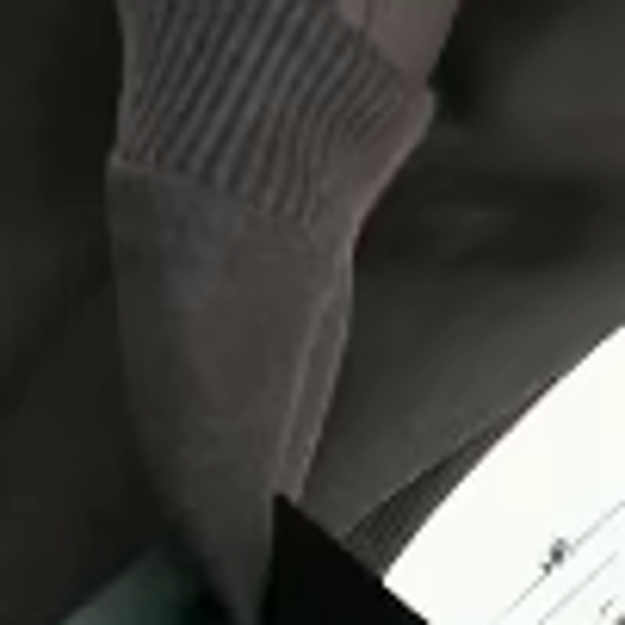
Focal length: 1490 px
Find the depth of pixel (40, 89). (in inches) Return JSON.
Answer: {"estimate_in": 13}
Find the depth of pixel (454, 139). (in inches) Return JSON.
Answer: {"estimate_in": 14}
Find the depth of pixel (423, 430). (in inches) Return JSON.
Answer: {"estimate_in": 14}
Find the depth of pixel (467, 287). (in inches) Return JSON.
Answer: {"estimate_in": 14}
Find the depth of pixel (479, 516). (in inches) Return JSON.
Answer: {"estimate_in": 16}
